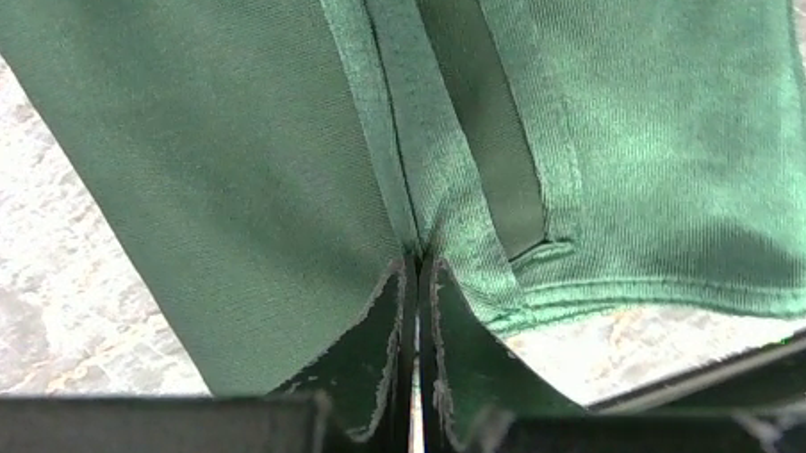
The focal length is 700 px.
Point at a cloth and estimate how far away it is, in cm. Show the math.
Pixel: (339, 16)
Edge pixels: (16, 75), (801, 75)
Size in pixels = 801 - 16 = 785 px
Real size: about 16.3 cm
Distance from the camera = focal length * real size / size in pixels = 700 * 16.3 / 785 = 14.5 cm
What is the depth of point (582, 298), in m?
0.163
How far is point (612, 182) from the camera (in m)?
0.150
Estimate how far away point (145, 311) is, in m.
0.180
